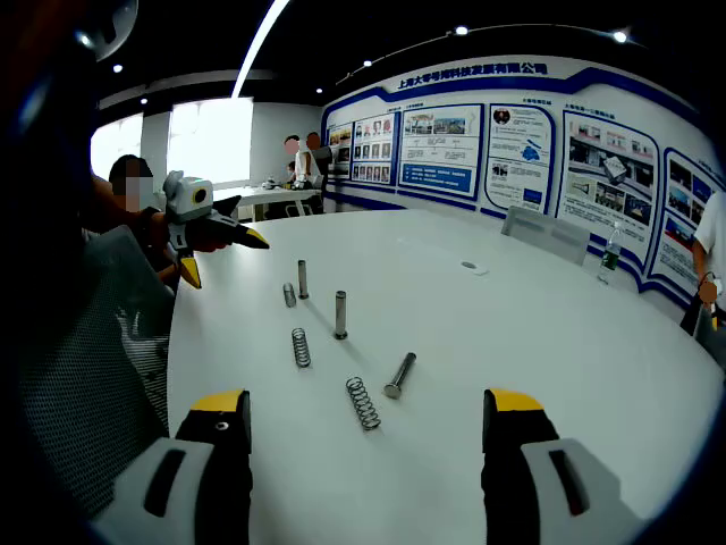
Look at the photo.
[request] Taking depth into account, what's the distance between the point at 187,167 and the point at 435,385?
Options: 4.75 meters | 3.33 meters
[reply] 4.75 meters
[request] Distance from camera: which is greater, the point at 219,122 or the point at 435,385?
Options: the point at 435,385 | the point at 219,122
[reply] the point at 219,122
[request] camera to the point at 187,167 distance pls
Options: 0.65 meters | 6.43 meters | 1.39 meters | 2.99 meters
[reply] 2.99 meters
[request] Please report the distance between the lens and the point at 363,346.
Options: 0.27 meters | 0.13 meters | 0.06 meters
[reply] 0.27 meters
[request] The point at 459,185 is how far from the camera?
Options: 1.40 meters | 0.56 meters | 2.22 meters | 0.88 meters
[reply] 2.22 meters
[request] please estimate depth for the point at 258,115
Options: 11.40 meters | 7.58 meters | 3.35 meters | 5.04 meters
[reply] 3.35 meters
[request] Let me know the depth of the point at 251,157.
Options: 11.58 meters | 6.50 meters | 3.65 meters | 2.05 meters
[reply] 3.65 meters
